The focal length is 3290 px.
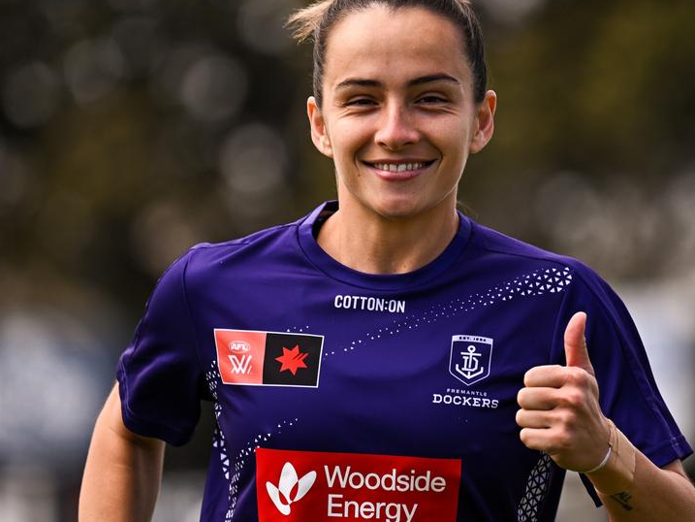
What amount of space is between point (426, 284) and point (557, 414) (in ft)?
3.30

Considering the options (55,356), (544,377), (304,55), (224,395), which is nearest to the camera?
(544,377)

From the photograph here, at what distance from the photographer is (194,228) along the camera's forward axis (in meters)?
29.1

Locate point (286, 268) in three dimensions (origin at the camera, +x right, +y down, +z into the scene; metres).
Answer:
(-0.12, 0.01, 6.50)

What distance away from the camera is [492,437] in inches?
239

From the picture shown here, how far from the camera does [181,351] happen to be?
21.7ft

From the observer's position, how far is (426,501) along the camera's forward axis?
601 cm

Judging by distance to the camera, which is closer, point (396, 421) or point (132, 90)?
point (396, 421)

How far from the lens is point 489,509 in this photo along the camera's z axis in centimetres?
610

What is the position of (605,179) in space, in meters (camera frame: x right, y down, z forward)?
(2.07, -0.66, 26.42)

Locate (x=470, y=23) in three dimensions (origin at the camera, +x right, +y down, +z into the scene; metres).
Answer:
(0.24, -0.46, 6.40)

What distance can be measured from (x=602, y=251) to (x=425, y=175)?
2041 centimetres

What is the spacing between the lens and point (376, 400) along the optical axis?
6.07 meters

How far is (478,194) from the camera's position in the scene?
26.6 metres

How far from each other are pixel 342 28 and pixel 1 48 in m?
22.3

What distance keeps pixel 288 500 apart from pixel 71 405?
16.8 meters

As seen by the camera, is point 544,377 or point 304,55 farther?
point 304,55

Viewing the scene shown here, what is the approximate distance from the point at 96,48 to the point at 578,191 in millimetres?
4544

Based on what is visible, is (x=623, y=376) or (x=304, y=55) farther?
(x=304, y=55)

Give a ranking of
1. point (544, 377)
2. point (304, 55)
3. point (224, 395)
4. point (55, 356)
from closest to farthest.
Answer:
point (544, 377)
point (224, 395)
point (55, 356)
point (304, 55)

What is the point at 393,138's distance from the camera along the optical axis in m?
6.06

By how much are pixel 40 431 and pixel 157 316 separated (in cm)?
1643

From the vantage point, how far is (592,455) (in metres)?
5.49
